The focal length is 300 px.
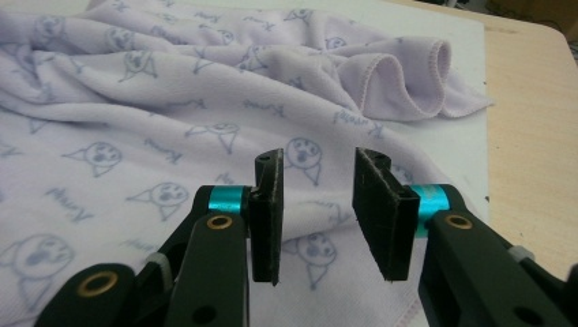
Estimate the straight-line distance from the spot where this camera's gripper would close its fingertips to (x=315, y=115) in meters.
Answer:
0.060

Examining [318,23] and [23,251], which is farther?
[318,23]

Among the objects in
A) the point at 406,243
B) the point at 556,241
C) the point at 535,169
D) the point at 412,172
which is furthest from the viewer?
the point at 535,169

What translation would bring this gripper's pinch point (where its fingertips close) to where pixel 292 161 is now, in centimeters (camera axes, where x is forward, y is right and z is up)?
(5.2, -0.7, 0.7)

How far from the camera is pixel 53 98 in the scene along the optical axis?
0.579 ft

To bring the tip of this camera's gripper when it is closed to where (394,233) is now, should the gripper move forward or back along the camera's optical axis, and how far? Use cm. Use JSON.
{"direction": "back", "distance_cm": 3.9}

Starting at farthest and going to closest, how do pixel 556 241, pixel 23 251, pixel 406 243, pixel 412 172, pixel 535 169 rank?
pixel 535 169 > pixel 556 241 > pixel 412 172 > pixel 23 251 > pixel 406 243

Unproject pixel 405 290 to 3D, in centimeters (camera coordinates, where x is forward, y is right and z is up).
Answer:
(13.0, 5.1, -5.6)

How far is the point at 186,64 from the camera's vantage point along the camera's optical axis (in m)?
0.175

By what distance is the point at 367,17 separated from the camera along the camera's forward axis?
31.9 centimetres

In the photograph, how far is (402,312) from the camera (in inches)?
5.20

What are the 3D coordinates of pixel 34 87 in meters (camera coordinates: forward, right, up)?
(0.178, -0.153, 0.046)

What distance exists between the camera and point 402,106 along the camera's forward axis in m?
0.207

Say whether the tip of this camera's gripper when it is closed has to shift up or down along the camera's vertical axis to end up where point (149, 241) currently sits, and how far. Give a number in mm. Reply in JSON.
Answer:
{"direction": "down", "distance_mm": 25}

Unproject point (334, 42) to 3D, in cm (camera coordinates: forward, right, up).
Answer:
(24.4, 3.8, 9.9)

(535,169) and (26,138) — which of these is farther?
(535,169)

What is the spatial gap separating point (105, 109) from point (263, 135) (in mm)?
92

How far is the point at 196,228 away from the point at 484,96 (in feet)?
0.803

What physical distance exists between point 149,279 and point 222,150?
10.8 cm

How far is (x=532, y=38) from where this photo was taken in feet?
1.129

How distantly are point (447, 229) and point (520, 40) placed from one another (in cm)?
39.3

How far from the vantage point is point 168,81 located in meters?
0.176

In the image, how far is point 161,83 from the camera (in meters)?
0.177

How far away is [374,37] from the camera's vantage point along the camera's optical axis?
9.63 inches

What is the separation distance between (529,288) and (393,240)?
27 mm

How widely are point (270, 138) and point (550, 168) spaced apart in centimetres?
21.0

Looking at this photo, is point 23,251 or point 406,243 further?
point 23,251
